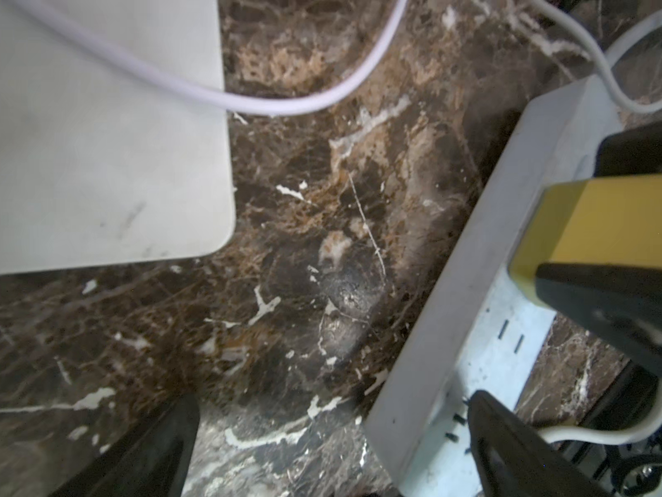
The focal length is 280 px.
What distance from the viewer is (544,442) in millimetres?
70

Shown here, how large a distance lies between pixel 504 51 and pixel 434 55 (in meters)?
0.044

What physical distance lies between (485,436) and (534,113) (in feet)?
0.419

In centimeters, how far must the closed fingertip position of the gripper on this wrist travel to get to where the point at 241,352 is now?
3.6

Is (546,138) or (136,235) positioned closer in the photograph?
(136,235)

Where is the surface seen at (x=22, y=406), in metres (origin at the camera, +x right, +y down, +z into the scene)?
(-0.091, 0.044, 0.081)

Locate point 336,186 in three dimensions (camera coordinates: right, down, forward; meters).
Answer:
(0.002, -0.023, 0.112)

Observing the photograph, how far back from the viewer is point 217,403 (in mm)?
101

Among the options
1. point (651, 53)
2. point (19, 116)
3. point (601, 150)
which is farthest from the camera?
point (651, 53)

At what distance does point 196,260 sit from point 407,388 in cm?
8.9

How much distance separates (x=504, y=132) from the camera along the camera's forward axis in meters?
0.142

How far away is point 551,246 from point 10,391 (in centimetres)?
17.1

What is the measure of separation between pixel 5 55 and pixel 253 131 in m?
0.059

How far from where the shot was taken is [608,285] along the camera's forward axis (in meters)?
0.071

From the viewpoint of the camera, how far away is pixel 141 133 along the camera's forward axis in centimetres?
7.5

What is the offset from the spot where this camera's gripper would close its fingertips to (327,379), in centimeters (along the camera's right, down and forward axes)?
(-0.1, 0.1, 2.2)

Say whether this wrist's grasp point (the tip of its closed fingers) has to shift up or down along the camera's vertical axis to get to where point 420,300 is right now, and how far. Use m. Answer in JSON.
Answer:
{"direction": "up", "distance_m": 0.027}

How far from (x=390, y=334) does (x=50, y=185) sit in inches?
4.89

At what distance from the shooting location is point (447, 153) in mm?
130

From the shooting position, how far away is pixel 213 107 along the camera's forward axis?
8.1 centimetres

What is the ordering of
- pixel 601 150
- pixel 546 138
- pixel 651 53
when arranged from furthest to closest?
pixel 651 53 → pixel 546 138 → pixel 601 150

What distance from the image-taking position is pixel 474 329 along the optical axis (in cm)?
9.9

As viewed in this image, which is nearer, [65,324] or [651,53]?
[65,324]

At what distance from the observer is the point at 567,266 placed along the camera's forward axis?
0.083 metres

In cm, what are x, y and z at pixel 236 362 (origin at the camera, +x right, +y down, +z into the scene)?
(-3.5, 3.9, 10.3)

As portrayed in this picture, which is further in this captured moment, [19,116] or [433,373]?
[433,373]

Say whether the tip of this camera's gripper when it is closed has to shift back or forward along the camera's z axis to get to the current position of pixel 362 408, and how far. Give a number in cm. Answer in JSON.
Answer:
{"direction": "forward", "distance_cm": 2.9}
